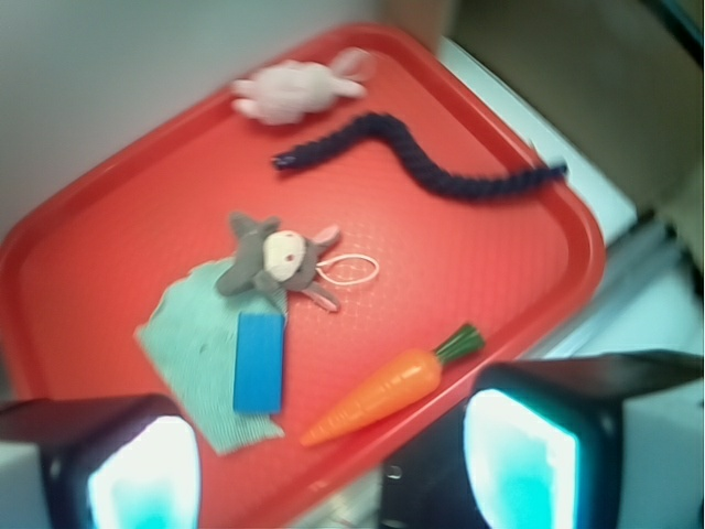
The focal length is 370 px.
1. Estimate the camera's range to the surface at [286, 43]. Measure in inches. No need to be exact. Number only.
12
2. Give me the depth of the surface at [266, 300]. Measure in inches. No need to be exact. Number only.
10
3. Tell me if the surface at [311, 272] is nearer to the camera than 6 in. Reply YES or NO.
NO.
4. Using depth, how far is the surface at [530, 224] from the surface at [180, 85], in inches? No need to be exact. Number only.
12
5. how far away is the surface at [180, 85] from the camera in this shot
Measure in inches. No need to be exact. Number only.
11
